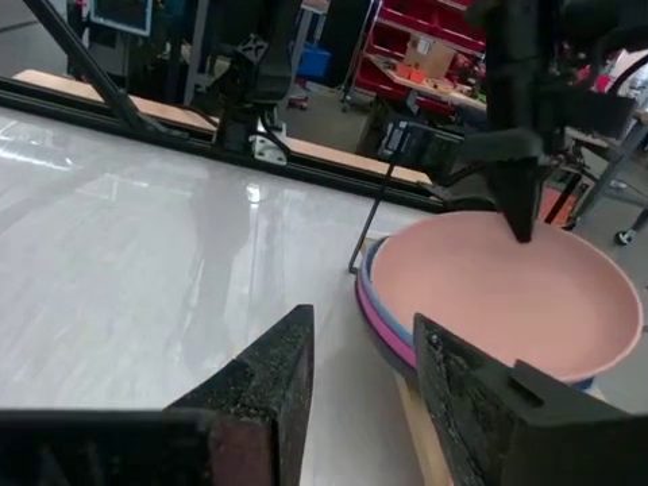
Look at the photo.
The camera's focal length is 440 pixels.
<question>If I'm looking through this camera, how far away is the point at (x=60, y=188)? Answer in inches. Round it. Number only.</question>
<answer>18</answer>
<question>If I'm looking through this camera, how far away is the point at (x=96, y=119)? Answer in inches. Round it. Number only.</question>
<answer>23</answer>
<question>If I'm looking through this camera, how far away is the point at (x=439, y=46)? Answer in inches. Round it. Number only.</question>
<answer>113</answer>
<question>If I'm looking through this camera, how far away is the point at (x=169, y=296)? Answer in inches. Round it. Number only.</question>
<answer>15</answer>
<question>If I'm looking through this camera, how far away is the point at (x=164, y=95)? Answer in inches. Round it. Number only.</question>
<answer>109</answer>
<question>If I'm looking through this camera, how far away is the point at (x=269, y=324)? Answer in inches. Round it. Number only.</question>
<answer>15</answer>
